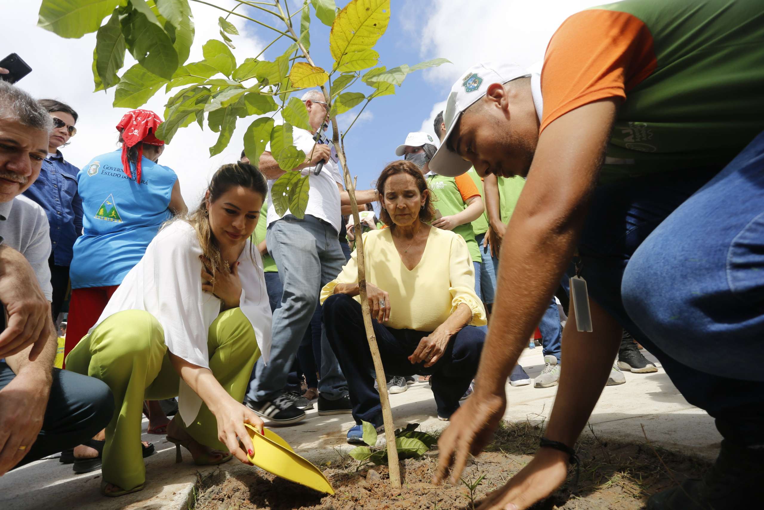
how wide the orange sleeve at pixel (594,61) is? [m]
about 0.210 m
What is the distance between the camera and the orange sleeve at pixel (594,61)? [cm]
about 105.6 cm
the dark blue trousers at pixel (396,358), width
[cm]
about 48.3 cm
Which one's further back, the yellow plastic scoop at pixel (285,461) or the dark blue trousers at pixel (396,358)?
the dark blue trousers
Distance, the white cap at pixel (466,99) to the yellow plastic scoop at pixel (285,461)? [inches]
about 34.3 in
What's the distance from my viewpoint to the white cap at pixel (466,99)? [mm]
about 1394 mm
